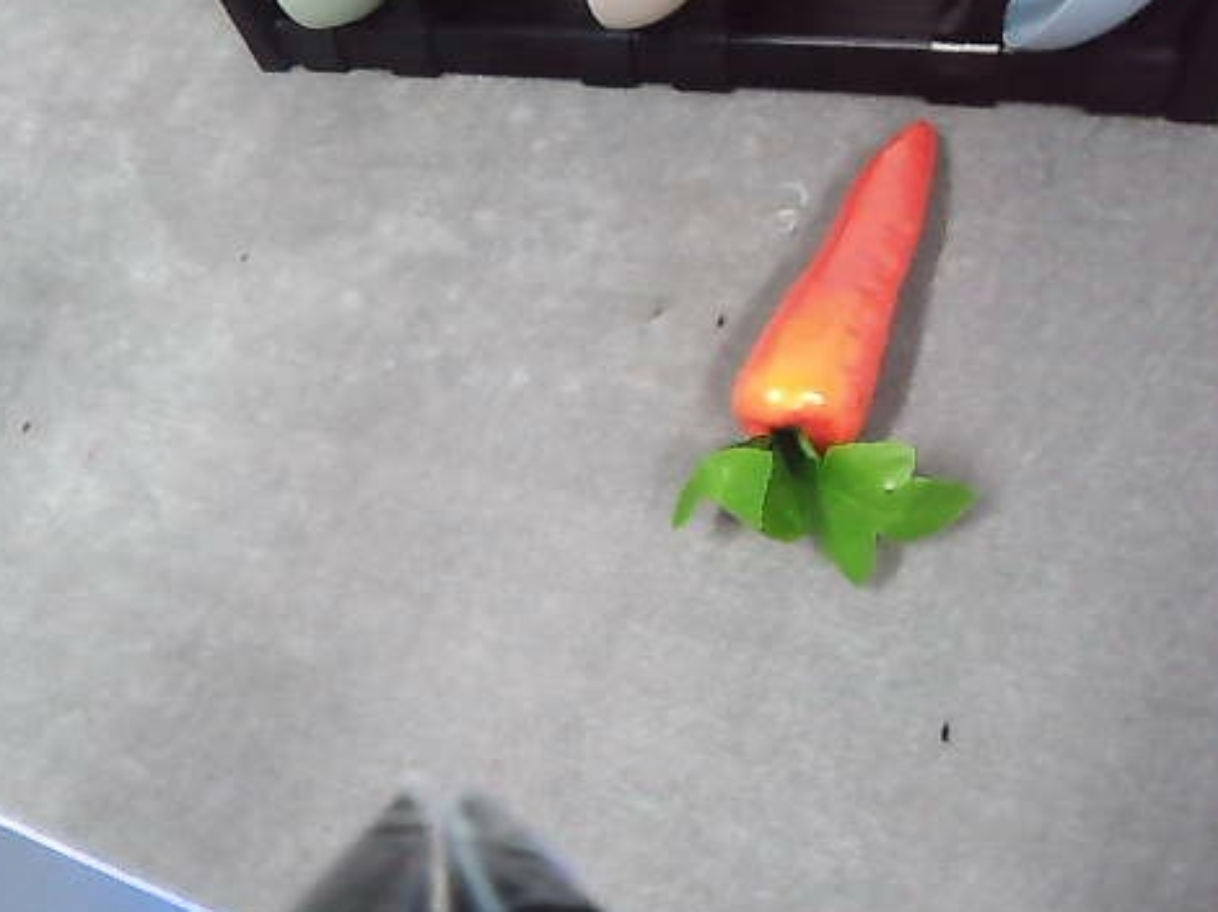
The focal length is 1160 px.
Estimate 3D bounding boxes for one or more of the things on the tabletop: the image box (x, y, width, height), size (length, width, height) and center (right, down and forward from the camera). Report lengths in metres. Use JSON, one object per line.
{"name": "orange toy carrot", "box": [674, 122, 300, 461], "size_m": [0.168, 0.071, 0.039], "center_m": [0.089, -0.037, 0.391]}

